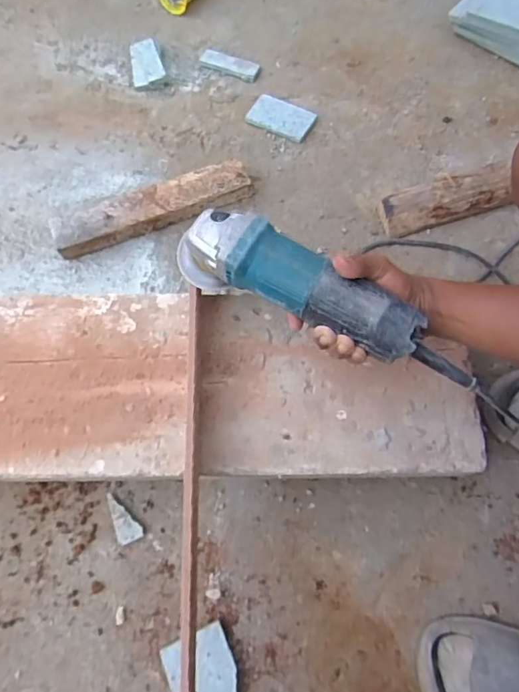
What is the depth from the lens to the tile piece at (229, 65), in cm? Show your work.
Edge pixels: (199, 56), (259, 75)
True span across the view ≈ 10.5 cm
Apparent span = sqrt((259 - 199)^2 + (75 - 56)^2) = 63 px
Focal length ≈ 520 px
Distance from the camera = focal length * true span / apparent span = 520 * 10.5 / 63 = 86.7 cm
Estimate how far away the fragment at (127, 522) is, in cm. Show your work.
Edge pixels: (109, 491), (123, 547)
True span across the view ≈ 6.6 cm
Apparent span = sqrt((123 - 109)^2 + (547 - 491)^2) = 58 px
Distance from the camera = focal length * true span / apparent span = 520 * 6.6 / 58 = 59.2 cm
